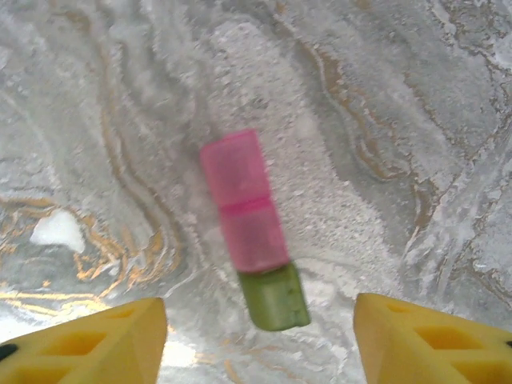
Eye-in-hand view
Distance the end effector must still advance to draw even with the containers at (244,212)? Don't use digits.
six centimetres
